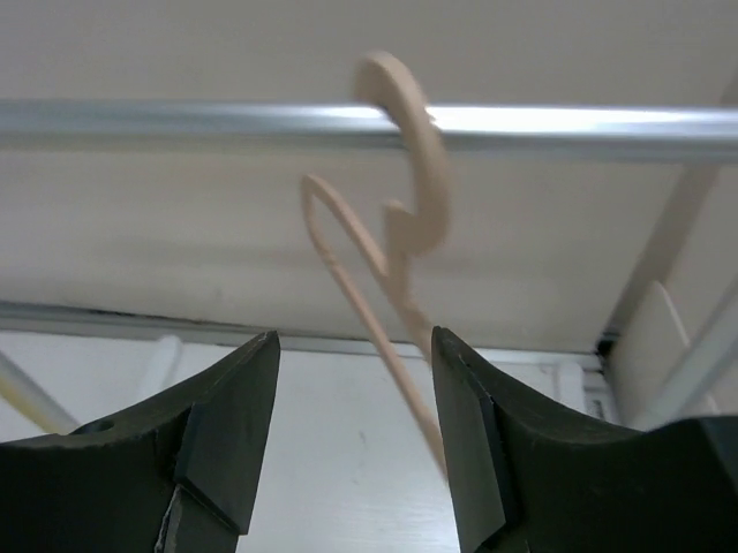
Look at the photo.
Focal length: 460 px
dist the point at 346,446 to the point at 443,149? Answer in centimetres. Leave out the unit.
46.7
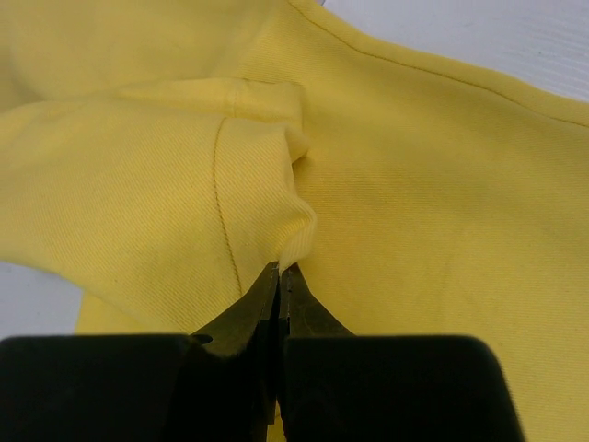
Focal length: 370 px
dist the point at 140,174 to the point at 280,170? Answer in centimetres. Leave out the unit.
6.5
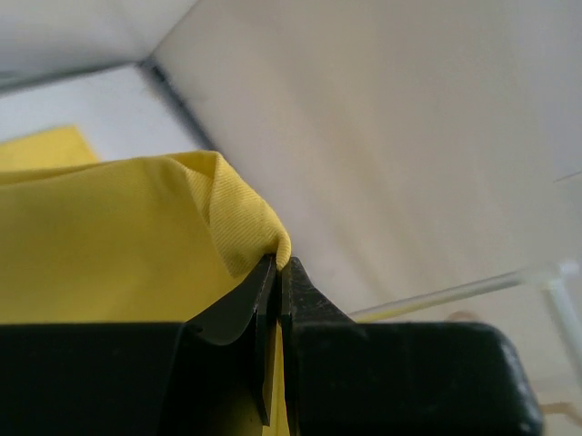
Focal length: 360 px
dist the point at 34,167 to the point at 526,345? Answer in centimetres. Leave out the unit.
106.1
